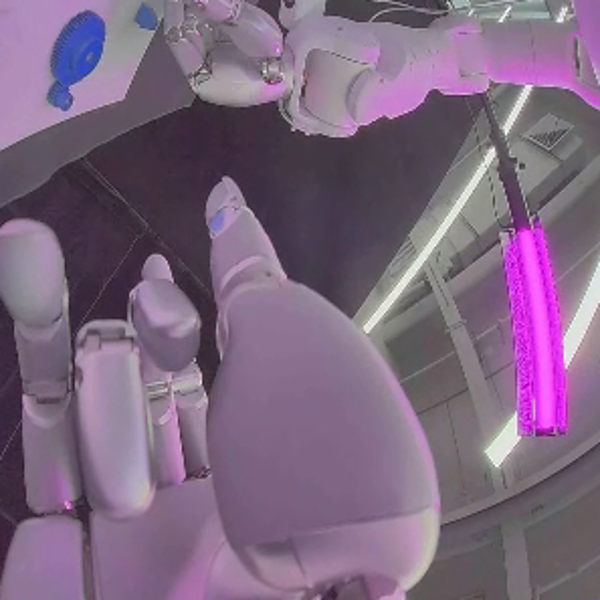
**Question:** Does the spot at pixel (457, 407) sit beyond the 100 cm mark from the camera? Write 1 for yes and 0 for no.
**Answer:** 1

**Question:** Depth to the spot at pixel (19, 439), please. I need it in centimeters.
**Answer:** 37.5 cm.

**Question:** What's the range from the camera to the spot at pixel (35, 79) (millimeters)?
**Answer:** 126 mm.

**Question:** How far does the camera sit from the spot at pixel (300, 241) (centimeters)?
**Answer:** 117.9 cm.

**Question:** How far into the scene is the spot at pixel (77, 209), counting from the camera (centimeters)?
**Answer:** 58.1 cm.

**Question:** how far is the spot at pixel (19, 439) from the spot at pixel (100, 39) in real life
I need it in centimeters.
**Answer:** 70.6 cm.

